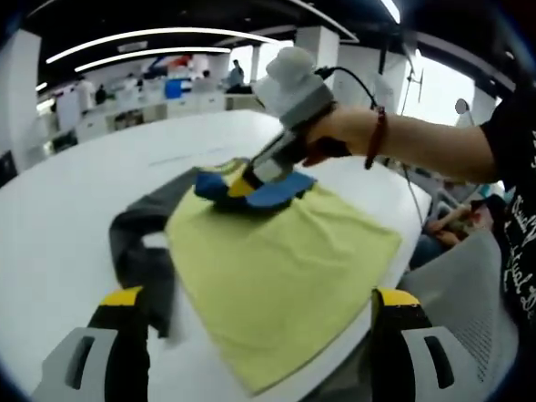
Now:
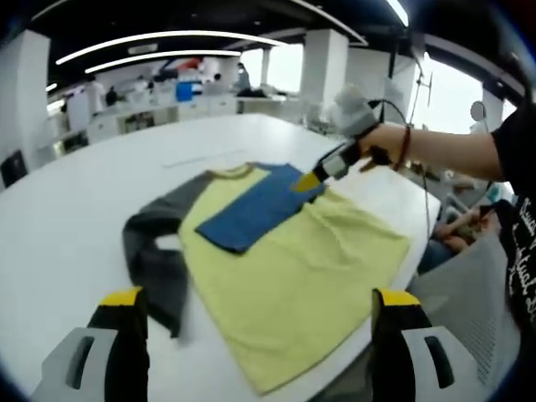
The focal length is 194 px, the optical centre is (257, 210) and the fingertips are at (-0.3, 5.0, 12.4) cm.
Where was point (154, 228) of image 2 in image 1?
[140, 226]
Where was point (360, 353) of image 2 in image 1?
[352, 351]
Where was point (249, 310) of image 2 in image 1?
[238, 308]
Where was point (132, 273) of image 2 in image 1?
[118, 272]
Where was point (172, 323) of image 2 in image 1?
[160, 322]
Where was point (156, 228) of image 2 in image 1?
[142, 226]
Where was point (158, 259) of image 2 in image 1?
[145, 257]
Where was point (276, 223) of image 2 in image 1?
[264, 219]
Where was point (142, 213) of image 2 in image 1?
[129, 211]
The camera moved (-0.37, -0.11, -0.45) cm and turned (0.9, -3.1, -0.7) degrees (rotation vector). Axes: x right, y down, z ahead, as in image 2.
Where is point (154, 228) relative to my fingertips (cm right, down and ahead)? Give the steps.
Same point in image 1: (140, 226)
Lens distortion: too large to triangulate
Depth by eye ≈ 27.8 cm
Right of the camera ≈ -16.6 cm
Down from the camera ≈ 2.9 cm
Offset = (right, down, depth) − fingertips = (-16.6, 2.9, 27.8) − (-0.3, 5.0, 12.4) = (-16.3, -2.1, 15.4) cm
Is that point where the fingertips would close? no
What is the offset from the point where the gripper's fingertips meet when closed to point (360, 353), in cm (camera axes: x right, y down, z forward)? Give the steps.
Same point in image 1: (352, 351)
Lens distortion: too large to triangulate
Depth by eye ≈ 15.2 cm
Right of the camera ≈ 11.8 cm
Down from the camera ≈ 16.3 cm
Offset = (right, down, depth) − fingertips = (11.8, 16.3, 15.2) − (-0.3, 5.0, 12.4) = (12.1, 11.3, 2.8) cm
Is that point where the fingertips would close? no
